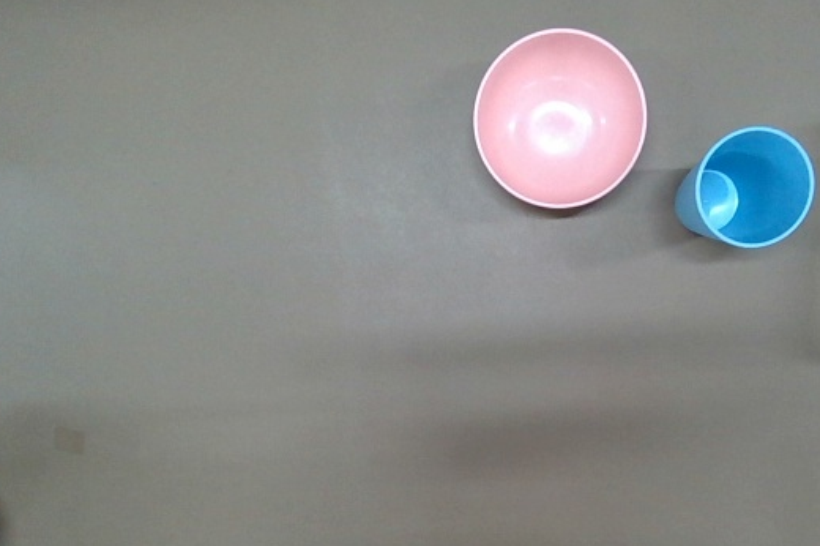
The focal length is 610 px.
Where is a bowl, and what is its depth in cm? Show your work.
Position in the image: (560, 106)
Opposite edges: (559, 29), (559, 207)
Span in pixels = 207 − 29 = 178 px
Physical span ≈ 13.6 cm
Distance from the camera = focal length × physical span / span in pixels = 610 × 13.6 / 178 = 46.6 cm
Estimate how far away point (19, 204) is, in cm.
55.2
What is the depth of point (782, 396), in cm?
55.7
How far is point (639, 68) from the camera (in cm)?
51.9
